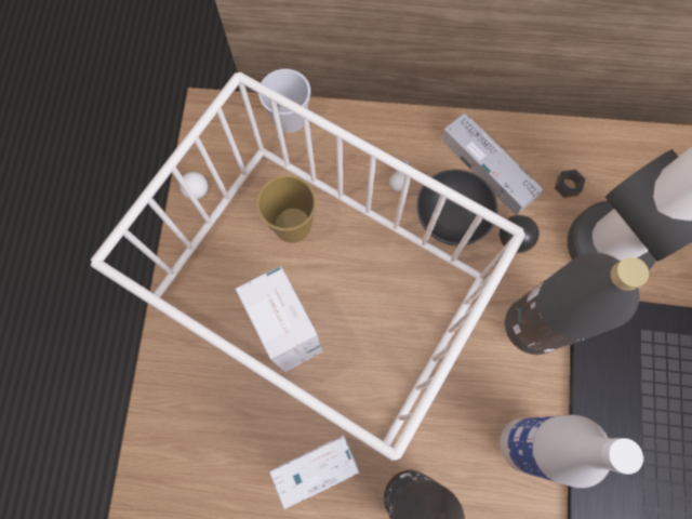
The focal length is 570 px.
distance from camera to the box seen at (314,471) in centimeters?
From where the picture was taken, the box seen at (314,471) is about 64.1 centimetres away.
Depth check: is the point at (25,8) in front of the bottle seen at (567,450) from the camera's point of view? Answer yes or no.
no
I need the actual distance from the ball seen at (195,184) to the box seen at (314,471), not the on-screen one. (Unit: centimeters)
The ball seen at (195,184) and the box seen at (314,471) sit about 47.0 centimetres from each other.
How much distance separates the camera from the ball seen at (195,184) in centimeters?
The ball seen at (195,184) sits 88.1 centimetres from the camera.
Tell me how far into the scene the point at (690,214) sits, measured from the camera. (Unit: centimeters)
The camera is separated from the point at (690,214) by 66.8 centimetres.
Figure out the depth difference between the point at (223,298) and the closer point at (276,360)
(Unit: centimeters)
The additional distance from the camera to the point at (223,298), beyond the point at (276,360), is 16.3 centimetres.
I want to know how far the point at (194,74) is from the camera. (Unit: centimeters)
In camera coordinates, the point at (194,74) has a depth of 173.0 centimetres.
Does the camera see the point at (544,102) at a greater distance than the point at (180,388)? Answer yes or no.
yes
